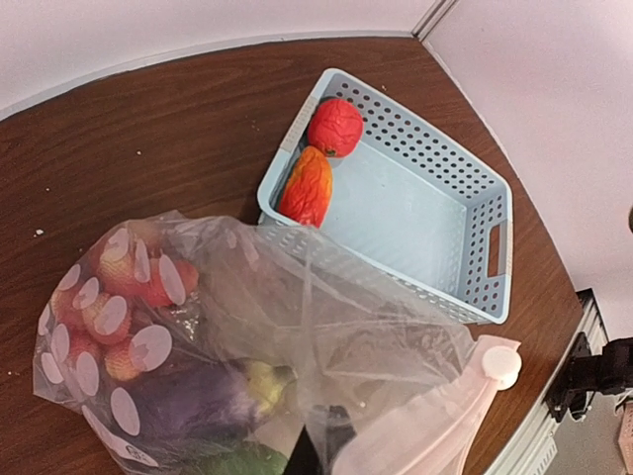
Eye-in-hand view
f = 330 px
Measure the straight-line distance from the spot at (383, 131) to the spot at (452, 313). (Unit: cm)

Looks like 23.9 centimeters.

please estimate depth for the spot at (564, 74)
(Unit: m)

It's about 0.454 meters away.

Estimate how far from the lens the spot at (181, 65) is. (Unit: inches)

Approximately 14.6 inches.

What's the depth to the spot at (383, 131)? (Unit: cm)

I'd say 40.6 centimeters.

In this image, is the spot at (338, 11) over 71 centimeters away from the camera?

No

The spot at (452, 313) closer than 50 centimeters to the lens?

Yes

